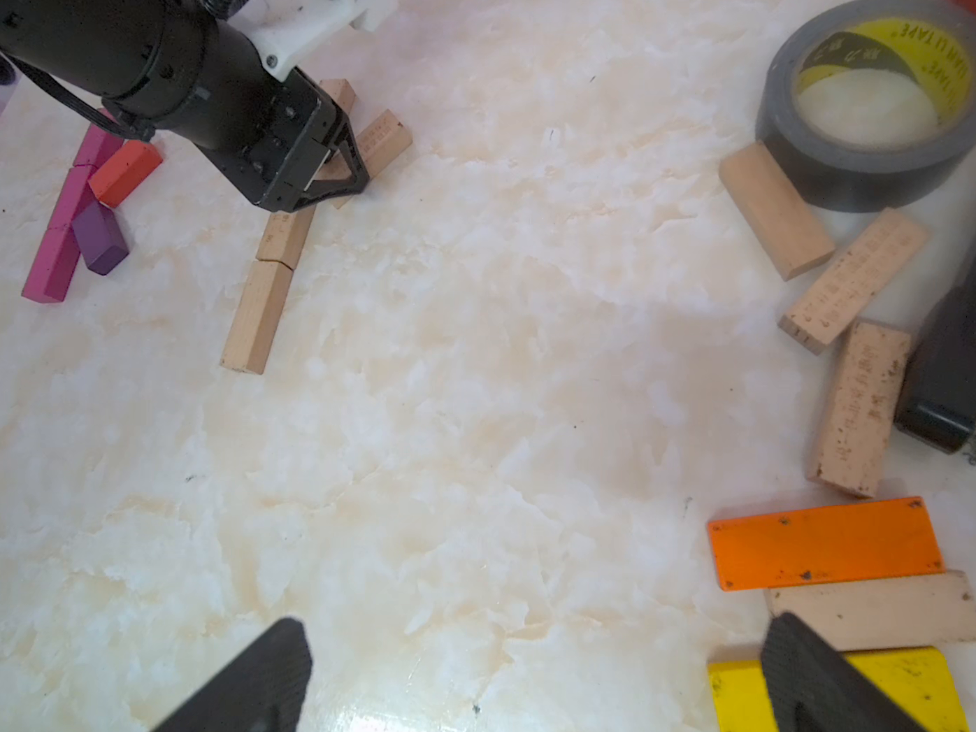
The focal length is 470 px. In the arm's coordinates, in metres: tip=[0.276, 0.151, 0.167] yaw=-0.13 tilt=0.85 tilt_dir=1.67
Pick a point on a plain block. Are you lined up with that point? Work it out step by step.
Plain block: at (786, 227)
Going straight down, the gripper lands at: (609, 597)
Error right in the image ~ 0.105 m
Error up in the image ~ 0.173 m
Image right, in the arm's axes = (cos(yaw), sin(yaw)) = (cos(-0.13), sin(-0.13)) = (0.992, -0.130)
Image up, in the arm's axes = (-sin(yaw), cos(yaw)) = (0.130, 0.992)
Move = error right * image right + error up * image up = 0.105 * (0.992, -0.130) + 0.173 * (0.130, 0.992) = (0.127, 0.158) m
Target = tip + move = (0.276, 0.151) + (0.127, 0.158) = (0.403, 0.309) m
Length of the move = sqrt(0.127**2 + 0.158**2) = 0.203 m
Lined up (within 0.02 m)? 0.203 >= 0.02, so no
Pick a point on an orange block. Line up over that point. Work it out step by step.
Orange block: at (851, 542)
Going straight down, the gripper lands at: (609, 597)
Error right in the image ~ 0.108 m
Error up in the image ~ 0.024 m
Image right, in the arm's axes = (cos(yaw), sin(yaw)) = (cos(-0.13), sin(-0.13)) = (0.992, -0.130)
Image up, in the arm's axes = (-sin(yaw), cos(yaw)) = (0.130, 0.992)
Move = error right * image right + error up * image up = 0.108 * (0.992, -0.130) + 0.024 * (0.130, 0.992) = (0.110, 0.010) m
Target = tip + move = (0.276, 0.151) + (0.110, 0.010) = (0.386, 0.161) m
Length of the move = sqrt(0.110**2 + 0.010**2) = 0.110 m
Lined up before the move (within 0.02 m)? 0.110 >= 0.02, so no
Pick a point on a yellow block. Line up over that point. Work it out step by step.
Yellow block: at (907, 673)
Going straight down, the gripper lands at: (609, 597)
Error right in the image ~ 0.118 m
Error up in the image ~ -0.023 m
Image right, in the arm's axes = (cos(yaw), sin(yaw)) = (cos(-0.13), sin(-0.13)) = (0.992, -0.130)
Image up, in the arm's axes = (-sin(yaw), cos(yaw)) = (0.130, 0.992)
Move = error right * image right + error up * image up = 0.118 * (0.992, -0.130) + (-0.023) * (0.130, 0.992) = (0.114, -0.038) m
Target = tip + move = (0.276, 0.151) + (0.114, -0.038) = (0.390, 0.113) m
Length of the move = sqrt(0.114**2 + (-0.038)**2) = 0.120 m
Lined up before the move (within 0.02 m)? 0.120 >= 0.02, so no
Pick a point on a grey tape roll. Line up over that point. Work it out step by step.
Grey tape roll: at (917, 38)
Going straight down, the gripper lands at: (609, 597)
Error right in the image ~ 0.182 m
Error up in the image ~ 0.261 m
Image right, in the arm's axes = (cos(yaw), sin(yaw)) = (cos(-0.13), sin(-0.13)) = (0.992, -0.130)
Image up, in the arm's axes = (-sin(yaw), cos(yaw)) = (0.130, 0.992)
Move = error right * image right + error up * image up = 0.182 * (0.992, -0.130) + 0.261 * (0.130, 0.992) = (0.214, 0.235) m
Target = tip + move = (0.276, 0.151) + (0.214, 0.235) = (0.490, 0.386) m
Length of the move = sqrt(0.214**2 + 0.235**2) = 0.318 m
Lined up before the move (within 0.02 m)? 0.318 >= 0.02, so no
